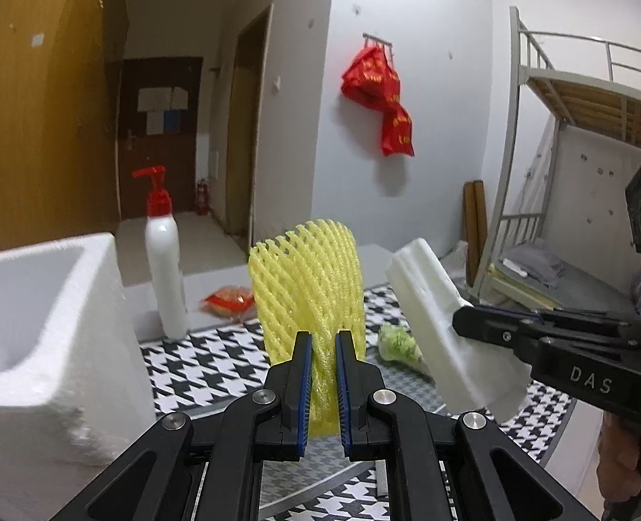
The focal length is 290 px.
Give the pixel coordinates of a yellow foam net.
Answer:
(309, 285)

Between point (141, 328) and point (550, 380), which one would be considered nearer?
point (550, 380)

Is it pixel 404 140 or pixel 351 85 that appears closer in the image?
pixel 351 85

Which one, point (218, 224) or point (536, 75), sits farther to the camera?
point (218, 224)

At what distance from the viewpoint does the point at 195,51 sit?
2.72 metres

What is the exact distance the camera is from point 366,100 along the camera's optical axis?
4.165 ft

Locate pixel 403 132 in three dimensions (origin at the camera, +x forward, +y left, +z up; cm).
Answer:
(141.5, -43.8, 68.5)

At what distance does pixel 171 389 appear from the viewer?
0.814ft

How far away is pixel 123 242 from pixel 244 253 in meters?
1.33

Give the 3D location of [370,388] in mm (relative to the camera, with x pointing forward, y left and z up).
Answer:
(85, -16, -40)

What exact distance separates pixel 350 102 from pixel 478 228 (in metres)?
1.50

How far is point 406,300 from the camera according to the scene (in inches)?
7.46

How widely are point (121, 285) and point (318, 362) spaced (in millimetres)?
180

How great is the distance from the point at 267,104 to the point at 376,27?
0.88 meters

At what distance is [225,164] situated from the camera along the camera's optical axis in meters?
2.65

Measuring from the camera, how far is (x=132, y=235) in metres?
2.65

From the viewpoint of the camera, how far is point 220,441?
0.197 ft

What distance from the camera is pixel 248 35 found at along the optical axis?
194.9 cm
